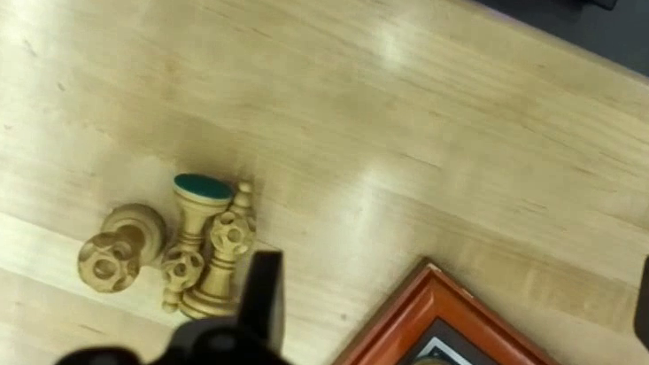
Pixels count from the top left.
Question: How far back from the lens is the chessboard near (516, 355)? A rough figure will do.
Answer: Approximately 32 centimetres.

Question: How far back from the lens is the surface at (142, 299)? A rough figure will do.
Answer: Approximately 32 centimetres.

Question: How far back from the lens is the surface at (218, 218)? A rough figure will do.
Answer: Approximately 30 centimetres.

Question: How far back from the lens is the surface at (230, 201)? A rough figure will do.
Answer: Approximately 30 centimetres.

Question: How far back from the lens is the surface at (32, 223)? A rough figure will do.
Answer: Approximately 32 centimetres.

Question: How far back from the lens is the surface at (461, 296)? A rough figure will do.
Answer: Approximately 32 centimetres.

